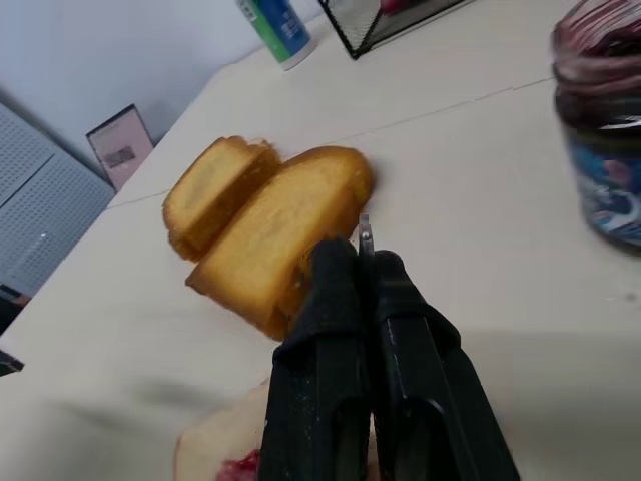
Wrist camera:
Please identify which of the surface at 257,431 and the surface at 406,347 is nearest the camera.
Answer:
the surface at 406,347
quick q: the surface at 27,125 farther from cam than the surface at 429,96? Answer yes or no.
Answer:
yes
Give the depth of the surface at 373,44 relative to the camera. Answer in metres.
Answer:
~0.415 metres
For this image, is the surface at 282,300 less than 0.5 metres away from the camera? Answer yes or no.
Answer:
yes
Find the depth of the surface at 595,140. Answer in metres.
Answer:
~0.116 metres
